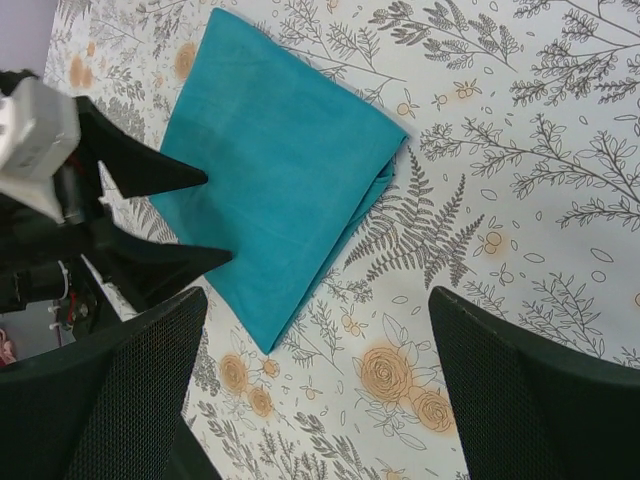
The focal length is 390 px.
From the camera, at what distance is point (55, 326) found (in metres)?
0.655

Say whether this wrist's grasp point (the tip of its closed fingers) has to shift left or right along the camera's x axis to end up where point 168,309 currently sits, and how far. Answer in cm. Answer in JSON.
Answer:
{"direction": "left", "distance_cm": 4.4}

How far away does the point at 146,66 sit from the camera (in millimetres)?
457

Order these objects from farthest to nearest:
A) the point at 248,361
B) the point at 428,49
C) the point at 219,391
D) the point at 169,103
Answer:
the point at 169,103
the point at 219,391
the point at 248,361
the point at 428,49

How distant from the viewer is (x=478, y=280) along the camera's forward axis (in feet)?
0.797

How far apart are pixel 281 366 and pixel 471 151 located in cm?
23.4

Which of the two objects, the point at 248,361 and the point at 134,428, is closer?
the point at 134,428

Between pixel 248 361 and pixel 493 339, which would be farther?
pixel 248 361

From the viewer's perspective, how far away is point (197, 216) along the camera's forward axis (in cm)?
37.7

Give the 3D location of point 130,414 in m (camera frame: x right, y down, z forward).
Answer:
(-0.044, 0.040, 0.091)

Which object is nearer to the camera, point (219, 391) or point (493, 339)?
point (493, 339)

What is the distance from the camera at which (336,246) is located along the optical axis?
0.301 meters

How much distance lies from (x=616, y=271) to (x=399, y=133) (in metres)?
0.145

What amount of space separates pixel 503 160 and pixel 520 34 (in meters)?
0.071

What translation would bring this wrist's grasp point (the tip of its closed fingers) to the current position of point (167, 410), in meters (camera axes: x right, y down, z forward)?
(-0.042, 0.029, -0.037)

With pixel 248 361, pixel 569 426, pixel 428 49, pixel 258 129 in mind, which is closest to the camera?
pixel 569 426

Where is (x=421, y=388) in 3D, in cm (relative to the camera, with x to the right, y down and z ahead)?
(7.0, 9.9, 26.9)

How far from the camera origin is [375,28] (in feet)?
0.910

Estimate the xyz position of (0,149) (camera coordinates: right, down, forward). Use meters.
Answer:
(-0.165, -0.049, 0.201)

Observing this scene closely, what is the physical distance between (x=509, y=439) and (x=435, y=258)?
7.06 inches

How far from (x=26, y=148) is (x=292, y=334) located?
0.227 meters

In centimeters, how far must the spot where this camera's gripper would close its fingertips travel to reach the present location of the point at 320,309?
17.2

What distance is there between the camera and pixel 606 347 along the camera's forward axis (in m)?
0.205

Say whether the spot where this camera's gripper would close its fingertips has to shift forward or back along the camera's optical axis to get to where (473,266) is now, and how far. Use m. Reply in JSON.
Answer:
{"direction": "forward", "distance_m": 0.095}

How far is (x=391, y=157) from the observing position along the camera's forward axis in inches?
10.32

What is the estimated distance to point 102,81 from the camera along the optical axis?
525 millimetres

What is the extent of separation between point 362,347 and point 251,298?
106mm
